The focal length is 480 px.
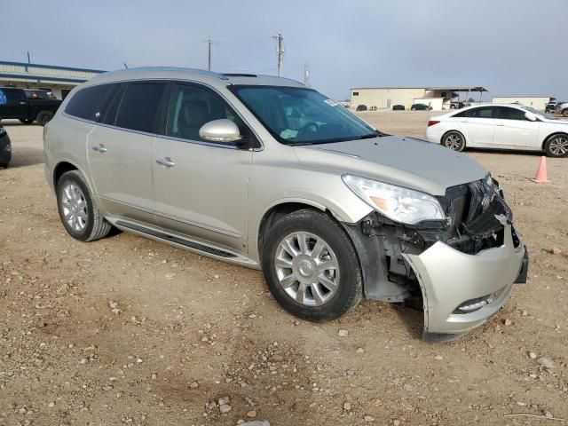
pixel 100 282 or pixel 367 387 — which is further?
pixel 100 282

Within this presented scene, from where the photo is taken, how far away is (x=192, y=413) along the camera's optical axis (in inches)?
104

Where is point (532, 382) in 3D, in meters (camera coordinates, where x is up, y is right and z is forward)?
(-1.04, 1.53, 2.93)

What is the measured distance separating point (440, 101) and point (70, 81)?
57.0 metres

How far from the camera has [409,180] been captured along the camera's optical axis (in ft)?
10.4

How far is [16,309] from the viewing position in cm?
383

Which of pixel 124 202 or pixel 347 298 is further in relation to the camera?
pixel 124 202

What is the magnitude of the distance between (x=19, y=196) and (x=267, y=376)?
6576 mm

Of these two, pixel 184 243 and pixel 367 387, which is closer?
pixel 367 387

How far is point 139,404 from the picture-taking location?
107 inches

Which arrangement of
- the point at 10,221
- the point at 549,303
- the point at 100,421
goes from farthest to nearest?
the point at 10,221 > the point at 549,303 > the point at 100,421

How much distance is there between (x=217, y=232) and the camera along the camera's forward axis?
4000mm

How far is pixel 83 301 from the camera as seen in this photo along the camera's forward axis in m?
4.00

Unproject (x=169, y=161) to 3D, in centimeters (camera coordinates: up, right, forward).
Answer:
(46, -101, 419)

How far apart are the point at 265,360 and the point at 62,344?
56.5 inches

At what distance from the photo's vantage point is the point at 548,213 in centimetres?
673

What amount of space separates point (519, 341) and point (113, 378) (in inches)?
109

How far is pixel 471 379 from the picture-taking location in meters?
2.96

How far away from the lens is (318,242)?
339 centimetres

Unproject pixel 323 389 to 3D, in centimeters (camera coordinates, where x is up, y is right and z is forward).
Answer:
(-106, 24, 286)

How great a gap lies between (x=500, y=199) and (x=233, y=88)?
2.34 metres

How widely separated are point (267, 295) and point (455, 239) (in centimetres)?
168

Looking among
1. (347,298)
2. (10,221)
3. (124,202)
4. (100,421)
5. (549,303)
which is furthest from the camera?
(10,221)
